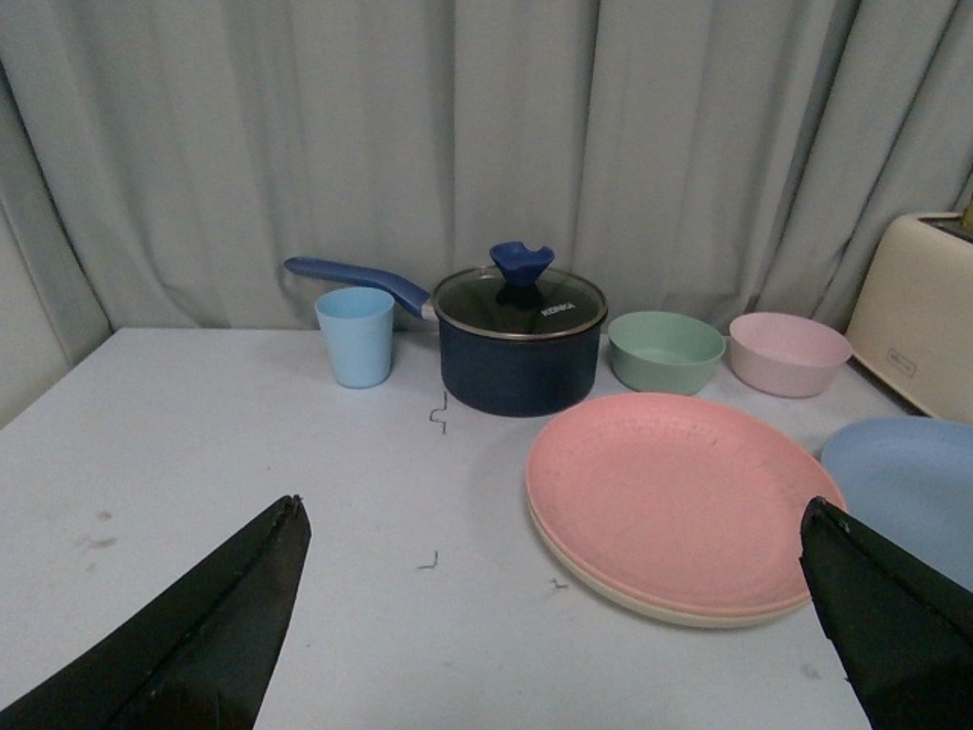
[request] Quick check: fingertips to the pink plate at 666,498, along the approach axis, how far? Round it. Reply in plain English.
[reply] Counting only the direction the gripper points, the pink plate at 666,498 is ahead of the jaw tips by 11 inches.
[request] From the jaws, how far left or right is the pink plate at 666,498? Round it. Reply in plain English.
[reply] The arm's lateral step to align the jaws with the pink plate at 666,498 is 5 inches right.
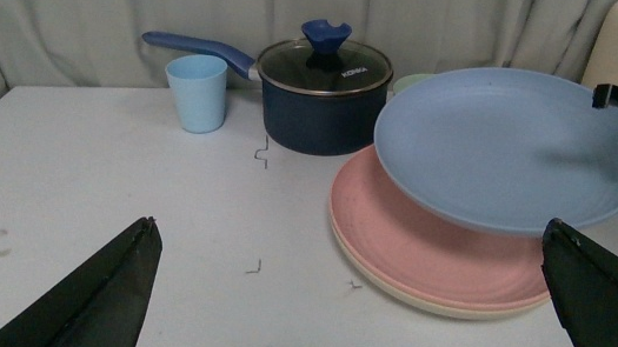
[request] Quick check: fingertips to the pink plate at 444,268, along the approach axis, how far? Round it. Reply in plain English.
[reply] Counting only the direction the gripper points, the pink plate at 444,268 is ahead of the jaw tips by 8 inches.
[request] From the jaws, how far left or right is the pink plate at 444,268? Round it. Reply in plain English.
[reply] The arm's lateral step to align the jaws with the pink plate at 444,268 is 5 inches right.
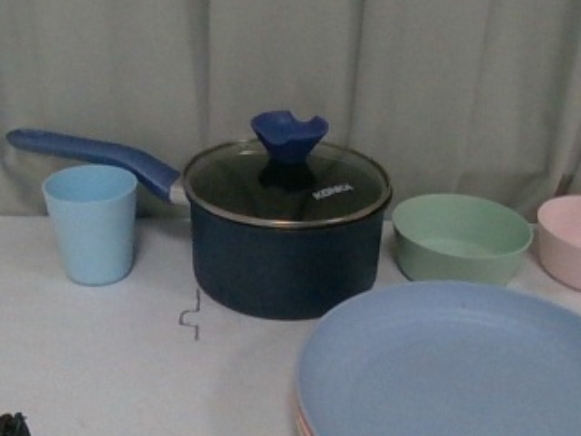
[request] Quick check: fingertips to the blue plate at 478,407, along the approach axis, how far? Round it. Reply in plain English.
[reply] Counting only the direction the gripper points, the blue plate at 478,407 is ahead of the jaw tips by 11 inches.
[request] From the jaws, how far left or right is the blue plate at 478,407? Round it. Reply in plain English.
[reply] The arm's lateral step to align the jaws with the blue plate at 478,407 is 6 inches right.
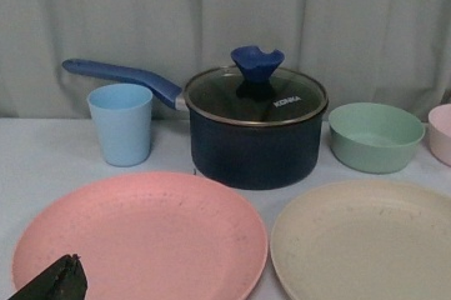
[request] Quick check: fingertips to the pink plate at 171,244, along the approach axis, how far? Round it. Reply in plain English.
[reply] Counting only the direction the gripper points, the pink plate at 171,244 is ahead of the jaw tips by 12 inches.
[request] From the jaws, how far left or right is the pink plate at 171,244? Round it. Reply in plain English.
[reply] The arm's lateral step to align the jaws with the pink plate at 171,244 is 3 inches left.
